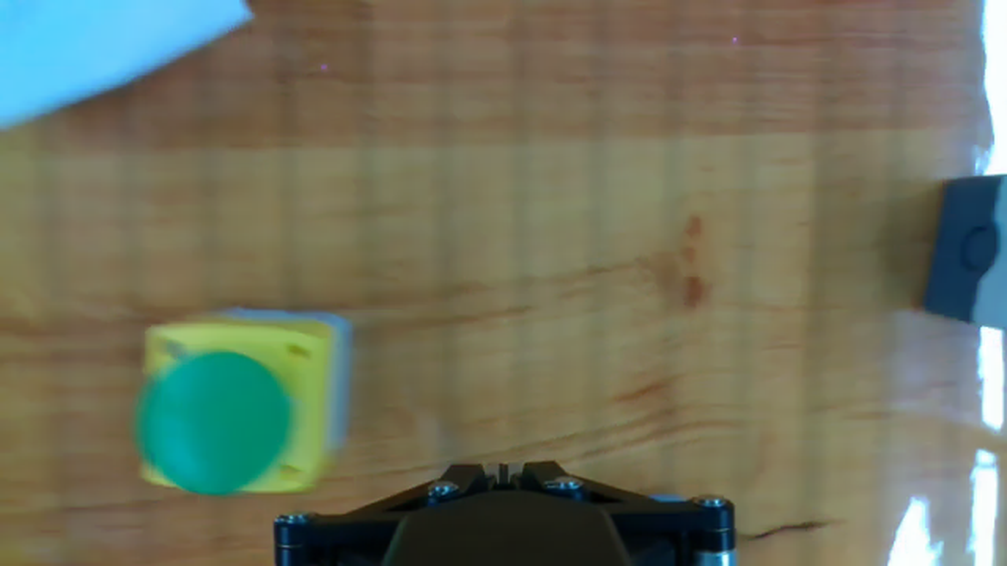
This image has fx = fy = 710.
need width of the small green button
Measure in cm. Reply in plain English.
The width across the small green button works out to 6.0 cm.
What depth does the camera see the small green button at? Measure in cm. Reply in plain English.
From the viewpoint of this photo, the small green button is 29.1 cm away.
